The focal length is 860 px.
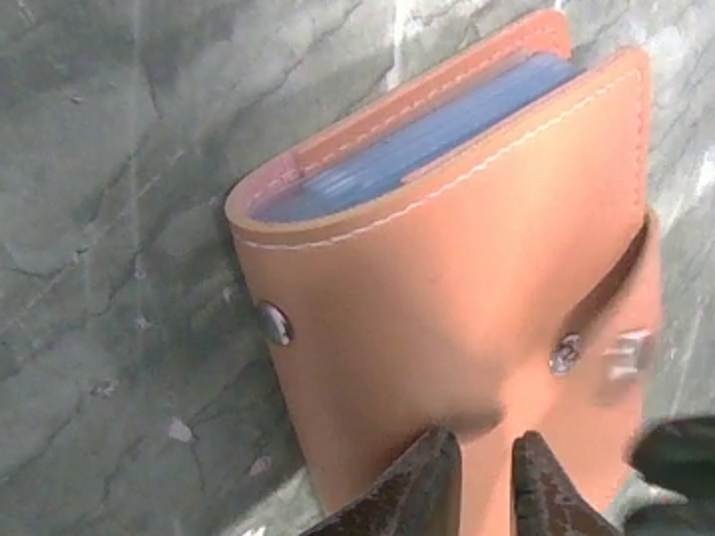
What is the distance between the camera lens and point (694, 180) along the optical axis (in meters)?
0.209

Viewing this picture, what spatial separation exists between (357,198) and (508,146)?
0.024 meters

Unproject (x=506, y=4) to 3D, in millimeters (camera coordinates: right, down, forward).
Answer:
(25, -44, 145)

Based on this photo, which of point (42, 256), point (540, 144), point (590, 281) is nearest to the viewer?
point (42, 256)

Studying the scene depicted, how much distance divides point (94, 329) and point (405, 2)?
0.063 metres

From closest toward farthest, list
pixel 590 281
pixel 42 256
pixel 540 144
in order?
1. pixel 42 256
2. pixel 540 144
3. pixel 590 281

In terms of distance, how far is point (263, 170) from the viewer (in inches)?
4.84

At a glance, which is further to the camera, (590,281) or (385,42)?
(590,281)

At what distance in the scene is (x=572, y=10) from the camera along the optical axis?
0.156 metres

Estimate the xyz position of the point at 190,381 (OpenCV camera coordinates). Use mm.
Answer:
(-23, 16, 128)

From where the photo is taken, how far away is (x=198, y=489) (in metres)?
0.135

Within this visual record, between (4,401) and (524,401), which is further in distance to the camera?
(524,401)

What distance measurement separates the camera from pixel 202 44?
4.45 inches

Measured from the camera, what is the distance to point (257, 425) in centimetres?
13.9

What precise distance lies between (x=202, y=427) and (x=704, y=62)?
139 millimetres

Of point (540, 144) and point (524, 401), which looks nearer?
point (540, 144)

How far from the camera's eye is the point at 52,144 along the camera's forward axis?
105 mm

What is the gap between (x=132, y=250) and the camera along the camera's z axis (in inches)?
4.55

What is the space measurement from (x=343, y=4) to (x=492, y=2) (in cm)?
3.1

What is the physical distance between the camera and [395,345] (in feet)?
0.420

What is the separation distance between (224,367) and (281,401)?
1.4 centimetres

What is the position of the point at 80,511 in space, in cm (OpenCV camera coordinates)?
(-3.7, 3.3, 12.2)

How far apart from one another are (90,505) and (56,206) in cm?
4.3
